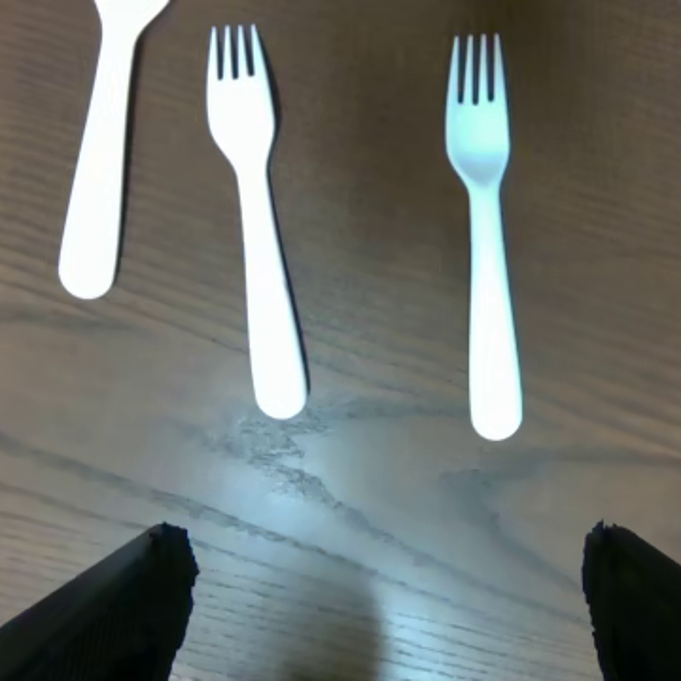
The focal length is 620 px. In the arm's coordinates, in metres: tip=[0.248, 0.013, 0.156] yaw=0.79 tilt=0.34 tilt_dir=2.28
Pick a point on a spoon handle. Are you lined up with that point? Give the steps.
Spoon handle: at (99, 171)
Where the gripper would land: (370, 376)
Gap right in the image ≈ -0.109 m
Gap up in the image ≈ 0.083 m
Image right, in the arm's axes = (cos(yaw), sin(yaw)) = (cos(0.79), sin(0.79)) = (0.704, 0.710)
Image up, in the arm's axes = (-sin(yaw), cos(yaw)) = (-0.710, 0.704)
Move = gap right × image right + gap up × image up = -0.109 × (0.704, 0.710) + 0.083 × (-0.710, 0.704) = (-0.136, -0.019) m
New position = tip + move = (0.248, 0.013) + (-0.136, -0.019) = (0.112, -0.006) m
Length of the move = √((-0.136)² + (-0.019)²) = 0.137 m
Lined up (within 0.02 m)? 0.137 ≥ 0.02, so no
